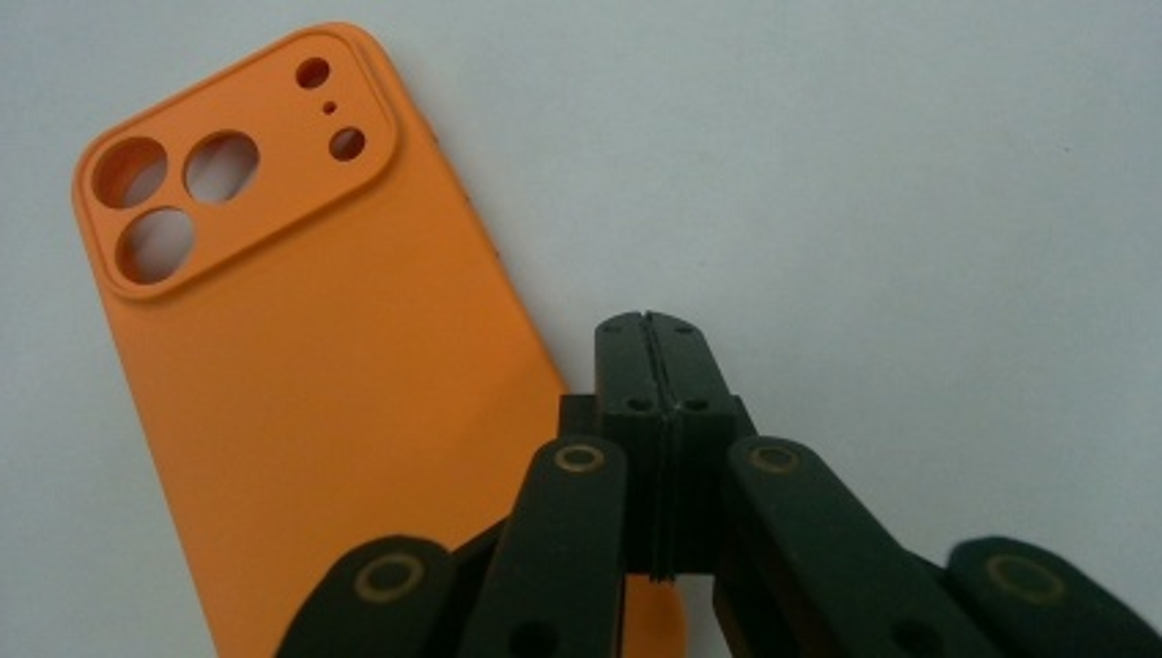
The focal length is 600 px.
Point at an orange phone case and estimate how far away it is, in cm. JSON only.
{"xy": [343, 379], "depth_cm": 11.2}
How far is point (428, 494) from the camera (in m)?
0.106
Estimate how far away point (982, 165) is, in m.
0.121
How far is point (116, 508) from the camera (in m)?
0.121
